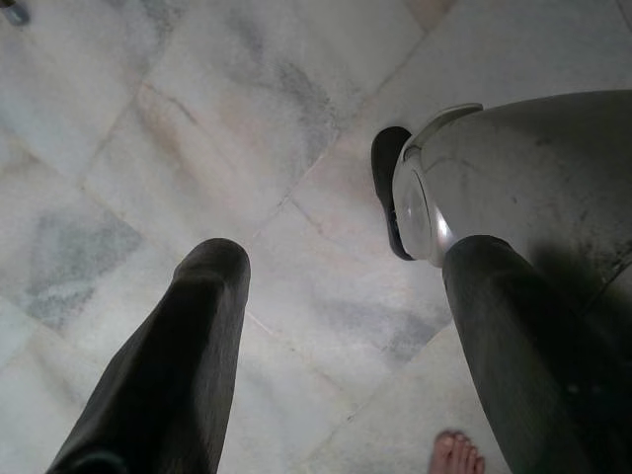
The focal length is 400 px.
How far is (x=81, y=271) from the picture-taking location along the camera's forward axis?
638 millimetres

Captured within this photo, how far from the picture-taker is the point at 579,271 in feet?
0.299

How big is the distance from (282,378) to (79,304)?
1.159ft

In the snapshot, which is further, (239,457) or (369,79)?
(239,457)

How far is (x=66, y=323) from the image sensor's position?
65.7 cm

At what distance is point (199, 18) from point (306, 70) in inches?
6.71

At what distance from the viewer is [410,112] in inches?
21.85

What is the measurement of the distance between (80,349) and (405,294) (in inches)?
21.33

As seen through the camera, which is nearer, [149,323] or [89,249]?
[149,323]

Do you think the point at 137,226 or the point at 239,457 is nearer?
the point at 137,226

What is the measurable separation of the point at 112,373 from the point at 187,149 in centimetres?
57.1

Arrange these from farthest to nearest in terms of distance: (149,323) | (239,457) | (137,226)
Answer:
(239,457), (137,226), (149,323)

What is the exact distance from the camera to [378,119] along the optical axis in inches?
22.07

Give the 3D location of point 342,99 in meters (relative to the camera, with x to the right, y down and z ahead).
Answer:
(0.032, -0.193, 0.560)

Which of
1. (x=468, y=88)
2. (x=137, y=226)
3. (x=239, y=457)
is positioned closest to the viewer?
(x=468, y=88)

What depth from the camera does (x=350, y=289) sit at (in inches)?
24.10

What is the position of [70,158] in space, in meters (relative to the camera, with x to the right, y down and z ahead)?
(-0.378, -0.119, 0.604)

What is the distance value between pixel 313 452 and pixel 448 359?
274mm

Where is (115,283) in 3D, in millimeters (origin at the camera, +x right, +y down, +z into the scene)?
(-327, 75, 637)

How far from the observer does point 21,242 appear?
63.7 centimetres

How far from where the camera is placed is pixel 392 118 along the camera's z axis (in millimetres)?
558

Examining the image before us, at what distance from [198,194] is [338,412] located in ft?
1.349

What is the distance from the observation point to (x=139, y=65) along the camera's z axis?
1.881 feet
